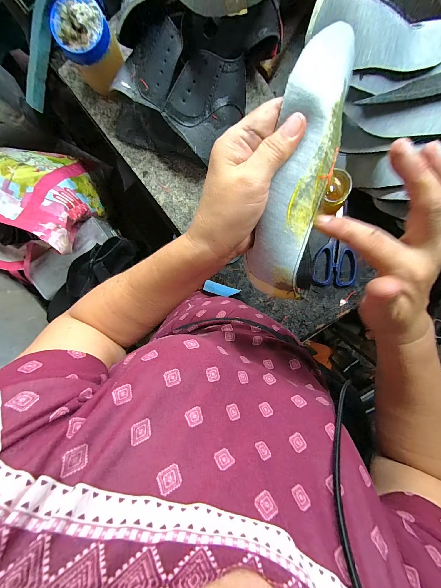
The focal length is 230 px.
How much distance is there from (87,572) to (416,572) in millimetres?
219

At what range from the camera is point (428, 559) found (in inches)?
6.67

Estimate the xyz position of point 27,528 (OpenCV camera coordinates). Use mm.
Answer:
(-89, 108, 107)

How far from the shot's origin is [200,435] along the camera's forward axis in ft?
0.55

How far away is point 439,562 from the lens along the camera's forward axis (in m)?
0.17

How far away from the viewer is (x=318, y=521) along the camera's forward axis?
156 millimetres

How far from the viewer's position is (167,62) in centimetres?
32.1

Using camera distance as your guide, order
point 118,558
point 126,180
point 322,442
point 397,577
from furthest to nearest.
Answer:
point 126,180
point 322,442
point 397,577
point 118,558

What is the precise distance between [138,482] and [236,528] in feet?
0.19

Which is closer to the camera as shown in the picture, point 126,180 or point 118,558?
point 118,558

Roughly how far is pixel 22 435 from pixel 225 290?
0.34m

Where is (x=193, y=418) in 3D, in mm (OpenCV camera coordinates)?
(-20, 93, 173)

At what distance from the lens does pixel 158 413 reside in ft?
0.54

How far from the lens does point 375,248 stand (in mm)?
169

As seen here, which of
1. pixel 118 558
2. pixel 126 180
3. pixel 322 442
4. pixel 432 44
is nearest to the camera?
pixel 118 558

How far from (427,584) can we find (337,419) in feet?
0.34

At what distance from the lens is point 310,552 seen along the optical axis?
5.42 inches

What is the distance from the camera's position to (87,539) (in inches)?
4.29

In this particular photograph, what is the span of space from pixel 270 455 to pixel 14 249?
746 millimetres

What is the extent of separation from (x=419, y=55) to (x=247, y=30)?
21.4cm

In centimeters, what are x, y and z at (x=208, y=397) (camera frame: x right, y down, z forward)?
(-1.0, 8.6, 19.3)

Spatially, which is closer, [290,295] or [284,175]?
[284,175]

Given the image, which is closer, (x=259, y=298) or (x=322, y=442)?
(x=322, y=442)
